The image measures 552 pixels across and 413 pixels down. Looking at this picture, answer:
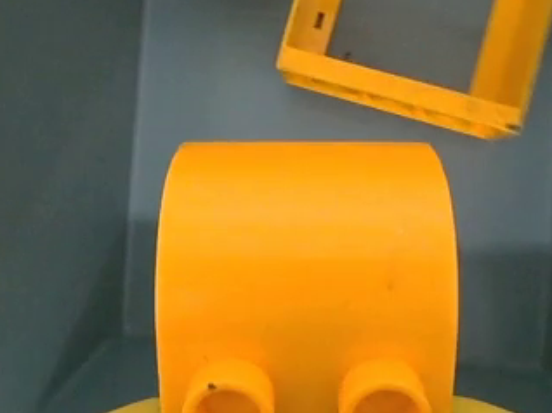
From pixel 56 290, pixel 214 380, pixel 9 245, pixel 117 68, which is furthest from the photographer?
pixel 117 68

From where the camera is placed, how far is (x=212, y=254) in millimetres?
69

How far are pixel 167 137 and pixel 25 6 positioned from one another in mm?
75

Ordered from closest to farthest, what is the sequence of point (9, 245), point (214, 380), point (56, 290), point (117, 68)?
point (214, 380)
point (9, 245)
point (56, 290)
point (117, 68)

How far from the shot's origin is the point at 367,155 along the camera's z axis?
76 millimetres

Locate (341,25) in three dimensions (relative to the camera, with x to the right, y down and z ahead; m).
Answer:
(0.020, -0.054, 0.202)

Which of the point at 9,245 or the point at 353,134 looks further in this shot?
the point at 353,134

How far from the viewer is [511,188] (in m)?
0.20

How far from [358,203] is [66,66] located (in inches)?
4.53

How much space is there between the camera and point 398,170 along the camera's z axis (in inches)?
2.89

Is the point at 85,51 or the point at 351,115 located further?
the point at 351,115

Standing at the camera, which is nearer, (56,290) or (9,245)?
(9,245)

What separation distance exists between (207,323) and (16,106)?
0.300 feet

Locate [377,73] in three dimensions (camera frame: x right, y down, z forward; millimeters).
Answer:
(26, -34, 171)

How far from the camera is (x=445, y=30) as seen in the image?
0.20 metres

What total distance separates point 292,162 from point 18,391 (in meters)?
0.11

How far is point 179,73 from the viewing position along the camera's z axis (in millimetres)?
209

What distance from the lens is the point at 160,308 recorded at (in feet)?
0.23

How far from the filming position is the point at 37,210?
154mm

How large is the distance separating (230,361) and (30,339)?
0.10 m

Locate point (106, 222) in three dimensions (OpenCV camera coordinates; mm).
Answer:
(-48, 5, 196)

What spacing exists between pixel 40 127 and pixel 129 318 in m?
0.08

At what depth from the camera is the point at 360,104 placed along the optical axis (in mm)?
204
